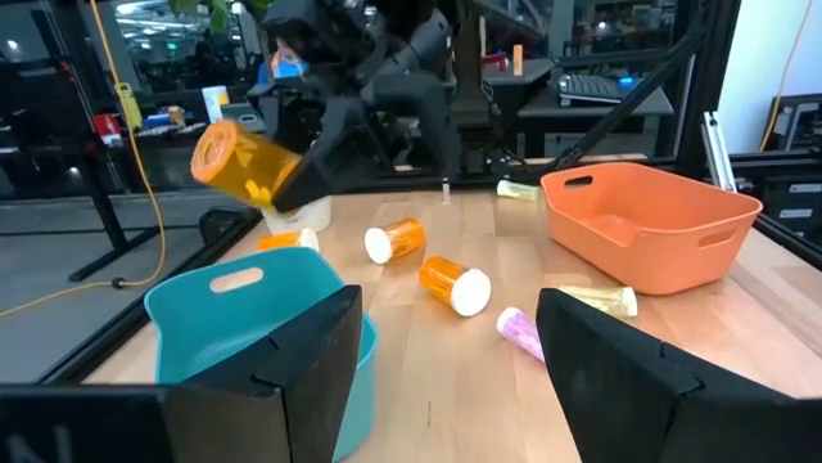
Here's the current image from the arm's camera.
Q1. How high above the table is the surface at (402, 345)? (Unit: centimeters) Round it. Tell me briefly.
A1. Relative to the table, the height of the surface at (402, 345) is 0 cm.

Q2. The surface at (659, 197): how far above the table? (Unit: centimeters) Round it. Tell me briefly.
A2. Measured up from the table, the surface at (659, 197) is at 5 cm.

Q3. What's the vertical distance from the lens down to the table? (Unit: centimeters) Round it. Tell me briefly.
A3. The lens's height over the table is 26 cm.

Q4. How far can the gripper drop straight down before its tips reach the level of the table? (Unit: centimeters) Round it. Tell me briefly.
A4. To bring its tips level with the table, the hand must descend 19 cm.

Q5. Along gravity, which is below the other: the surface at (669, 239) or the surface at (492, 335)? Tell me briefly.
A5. The one that's lower is the surface at (492, 335).

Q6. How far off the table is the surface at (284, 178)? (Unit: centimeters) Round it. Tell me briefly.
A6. Relative to the table, the height of the surface at (284, 178) is 19 cm.

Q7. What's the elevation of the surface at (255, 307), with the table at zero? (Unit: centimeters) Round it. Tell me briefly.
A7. Relative to the table, the height of the surface at (255, 307) is 3 cm.

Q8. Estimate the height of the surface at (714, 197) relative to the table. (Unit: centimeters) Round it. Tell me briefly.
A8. Measured up from the table, the surface at (714, 197) is at 8 cm.

